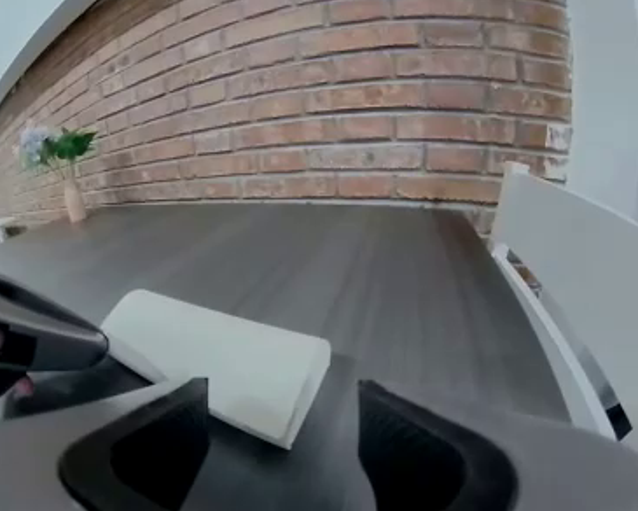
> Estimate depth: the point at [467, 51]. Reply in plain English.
The point at [467, 51] has a depth from the camera of 390mm.
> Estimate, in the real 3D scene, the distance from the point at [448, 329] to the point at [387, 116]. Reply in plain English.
The distance of the point at [448, 329] from the point at [387, 116] is about 434mm.
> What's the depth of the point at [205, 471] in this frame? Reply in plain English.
Seen from the camera, the point at [205, 471] lies at a depth of 97mm.
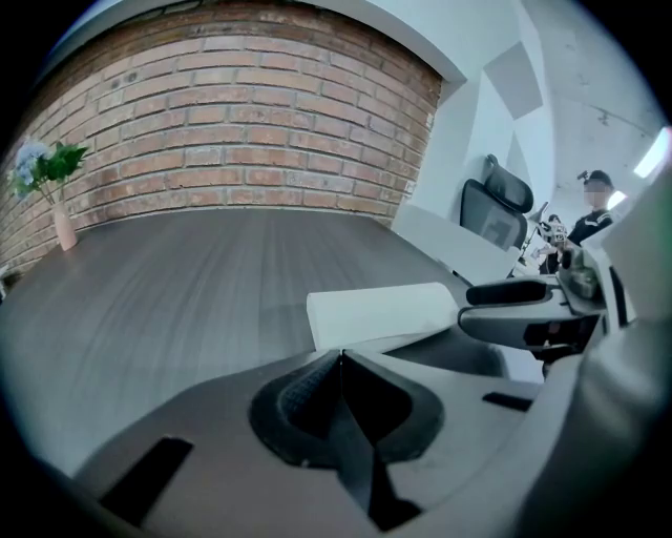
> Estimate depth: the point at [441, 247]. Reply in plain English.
The point at [441, 247] has a depth from the camera of 368mm.
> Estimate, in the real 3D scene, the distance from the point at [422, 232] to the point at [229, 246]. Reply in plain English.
The distance of the point at [422, 232] from the point at [229, 246] is about 465mm.
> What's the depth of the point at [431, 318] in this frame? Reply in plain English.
Seen from the camera, the point at [431, 318] lies at a depth of 145mm.
